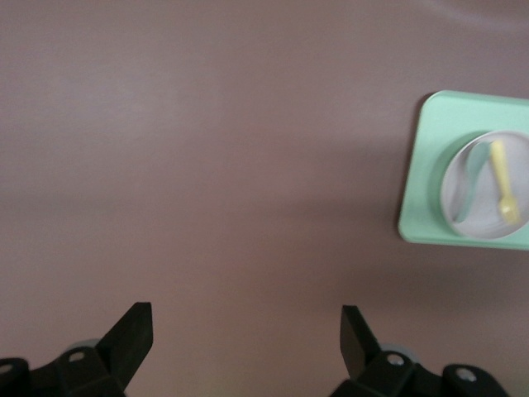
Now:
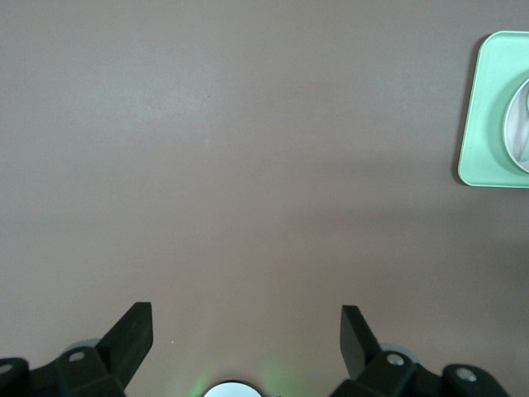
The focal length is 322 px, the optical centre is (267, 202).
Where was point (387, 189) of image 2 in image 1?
[325, 241]
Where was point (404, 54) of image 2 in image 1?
[348, 105]
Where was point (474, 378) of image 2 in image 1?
on the gripper
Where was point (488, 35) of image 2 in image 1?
[432, 93]
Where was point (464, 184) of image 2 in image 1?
[405, 237]
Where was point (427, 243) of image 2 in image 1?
[364, 296]
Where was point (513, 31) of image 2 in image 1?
[455, 93]
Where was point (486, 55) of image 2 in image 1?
[429, 113]
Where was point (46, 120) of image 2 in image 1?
out of view
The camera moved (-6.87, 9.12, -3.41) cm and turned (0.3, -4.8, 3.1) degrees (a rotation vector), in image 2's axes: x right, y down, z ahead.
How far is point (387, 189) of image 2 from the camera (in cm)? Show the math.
Match in image 1: (325, 241)
Lens distortion: small
Without the rotation = (325, 241) rotated by (-0.3, 4.8, -3.1) degrees = (356, 239)
Shift in y = 239 - 189 = 50 px
Pixels from centre = 239 - 202 = 37 px
Depth = (focal length * move down - pixels from centre * move ahead) / shift = (322 * 9.12 - 37 * (-3.41)) / 50 = (2936.64 - (-126.17)) / 50 = 3062.81 / 50 = 61.3 cm
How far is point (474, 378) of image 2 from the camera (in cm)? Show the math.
Match in image 1: it moves with the camera, so can't triangulate
Depth by eye: about 9.4 cm
